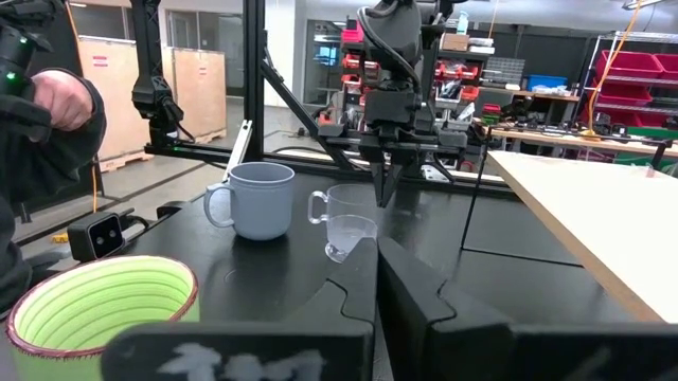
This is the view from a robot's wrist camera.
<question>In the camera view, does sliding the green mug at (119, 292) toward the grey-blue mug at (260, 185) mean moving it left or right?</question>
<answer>right</answer>
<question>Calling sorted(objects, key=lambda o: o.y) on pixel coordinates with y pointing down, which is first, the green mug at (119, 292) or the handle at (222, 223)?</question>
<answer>the handle</answer>
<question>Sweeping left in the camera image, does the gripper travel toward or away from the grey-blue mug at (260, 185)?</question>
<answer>toward</answer>
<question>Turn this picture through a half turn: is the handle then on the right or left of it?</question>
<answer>right</answer>
